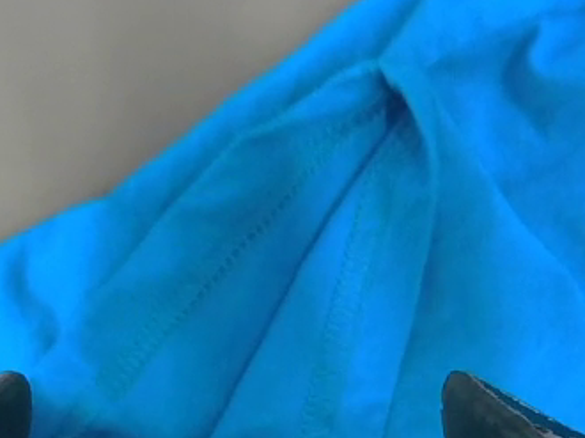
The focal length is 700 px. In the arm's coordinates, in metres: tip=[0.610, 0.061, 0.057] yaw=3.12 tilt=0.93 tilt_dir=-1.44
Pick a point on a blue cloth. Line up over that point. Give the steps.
Blue cloth: at (529, 174)
Going straight down, the gripper lands at: (253, 381)
Gap right in the picture ≈ 0.064 m
Gap up in the picture ≈ 0.048 m
Picture right, in the arm's axes = (cos(yaw), sin(yaw)) = (cos(3.12), sin(3.12)) = (-1.000, 0.022)
Picture up, in the arm's axes = (-sin(yaw), cos(yaw)) = (-0.022, -1.000)
Move = gap right × picture right + gap up × picture up = 0.064 × (-1.000, 0.022) + 0.048 × (-0.022, -1.000) = (-0.065, -0.047) m
New position = tip + move = (0.610, 0.061) + (-0.065, -0.047) = (0.545, 0.014) m
Distance to move = √((-0.065)² + (-0.047)²) = 0.080 m
Lined up already (within 0.02 m)? 0.080 ≥ 0.02, so no
